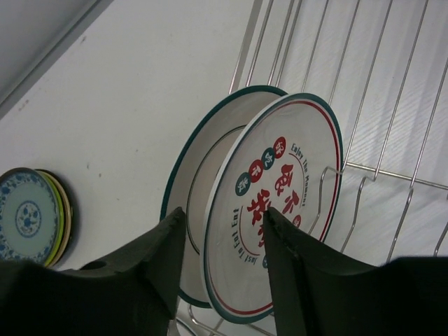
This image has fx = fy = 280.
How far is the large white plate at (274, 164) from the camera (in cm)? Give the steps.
Real size ≈ 15.7 cm
Opposite edges: (213, 307), (314, 96)
Size in the image = sqrt((314 - 213)^2 + (307 - 96)^2) = 234 px
Distance = focal length * real size / size in the image = 280 * 15.7 / 234 = 18.8 cm
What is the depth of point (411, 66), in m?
0.273
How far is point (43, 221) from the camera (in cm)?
37.7
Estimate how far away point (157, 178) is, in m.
0.356
